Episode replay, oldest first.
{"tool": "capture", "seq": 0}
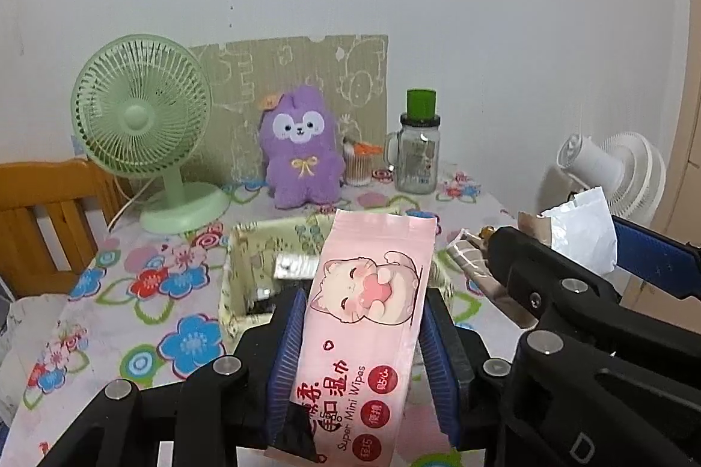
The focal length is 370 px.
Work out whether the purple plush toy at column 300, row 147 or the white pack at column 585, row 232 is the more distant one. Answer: purple plush toy
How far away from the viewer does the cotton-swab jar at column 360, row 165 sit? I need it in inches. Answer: 27.2
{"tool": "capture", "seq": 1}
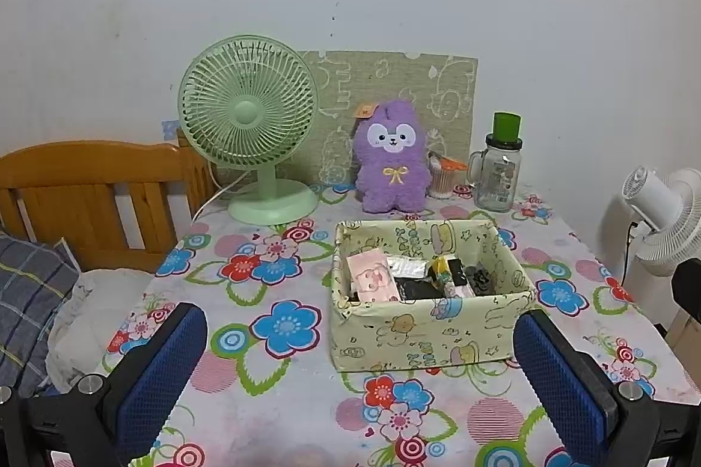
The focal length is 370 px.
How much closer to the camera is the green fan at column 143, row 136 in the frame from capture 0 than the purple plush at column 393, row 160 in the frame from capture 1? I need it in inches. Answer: 8.7
